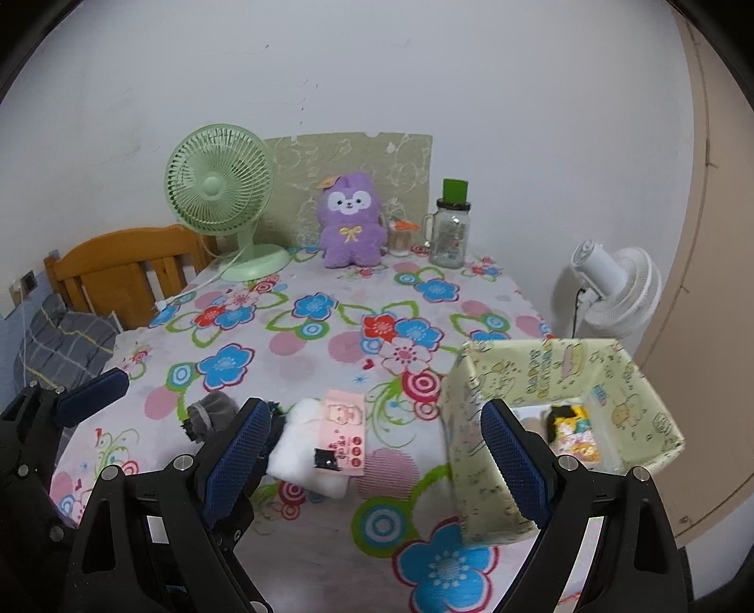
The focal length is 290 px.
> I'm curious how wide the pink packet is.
4.1 cm
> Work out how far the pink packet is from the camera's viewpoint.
24.7 cm
